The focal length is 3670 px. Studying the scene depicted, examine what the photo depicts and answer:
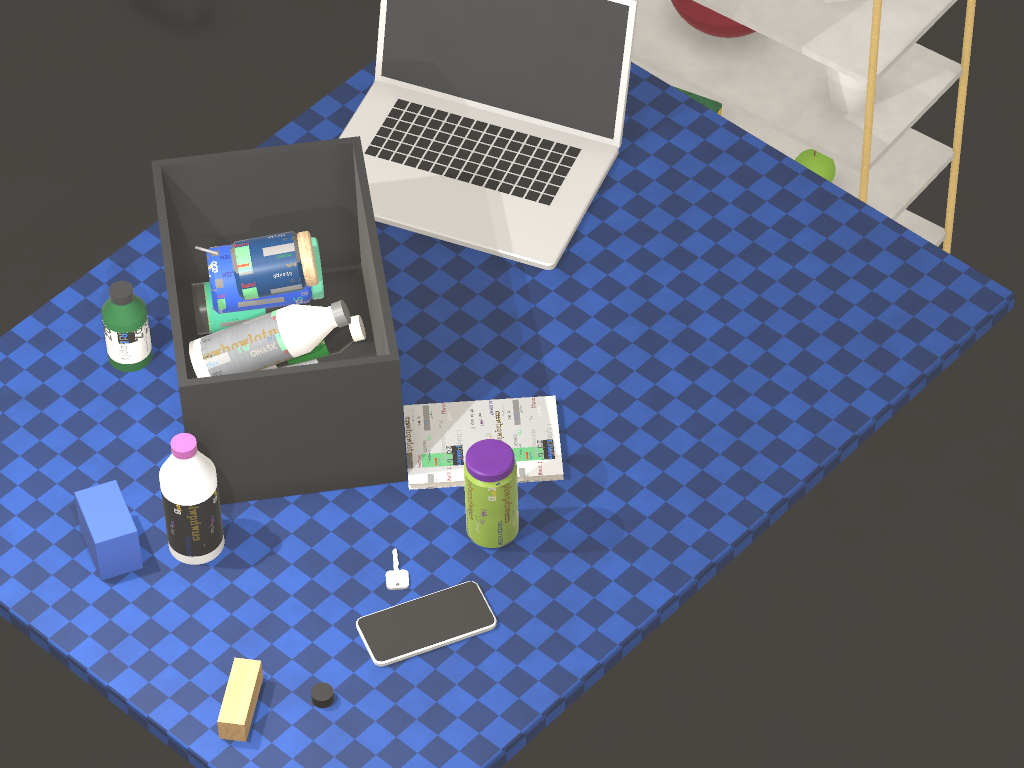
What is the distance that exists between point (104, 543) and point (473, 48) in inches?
36.23

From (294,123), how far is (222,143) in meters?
1.01

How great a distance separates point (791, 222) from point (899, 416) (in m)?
0.80

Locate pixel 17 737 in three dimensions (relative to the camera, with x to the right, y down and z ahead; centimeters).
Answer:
(-68.8, 49.2, 510.1)

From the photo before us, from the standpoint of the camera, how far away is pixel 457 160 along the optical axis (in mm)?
4814

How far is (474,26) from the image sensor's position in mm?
4820

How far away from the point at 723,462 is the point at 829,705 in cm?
75.1

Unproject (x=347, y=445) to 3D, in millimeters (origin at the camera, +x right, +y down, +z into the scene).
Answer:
(-197, 74, 4399)

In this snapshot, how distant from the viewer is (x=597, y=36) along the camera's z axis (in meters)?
4.76

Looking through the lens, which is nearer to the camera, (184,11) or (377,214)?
(377,214)

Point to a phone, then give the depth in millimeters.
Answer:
(426, 623), 4307 millimeters

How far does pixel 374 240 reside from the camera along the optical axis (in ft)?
14.54

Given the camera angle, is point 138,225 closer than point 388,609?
No

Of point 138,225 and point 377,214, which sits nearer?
point 377,214

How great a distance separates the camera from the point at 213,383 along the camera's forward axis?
4.28m

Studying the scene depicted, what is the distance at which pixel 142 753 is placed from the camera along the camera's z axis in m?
5.08

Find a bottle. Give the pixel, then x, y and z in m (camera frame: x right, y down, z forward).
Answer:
(126, 329), at (-0.477, -0.067, 4.534)

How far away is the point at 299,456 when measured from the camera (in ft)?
14.44

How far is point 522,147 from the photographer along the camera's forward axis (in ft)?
15.85
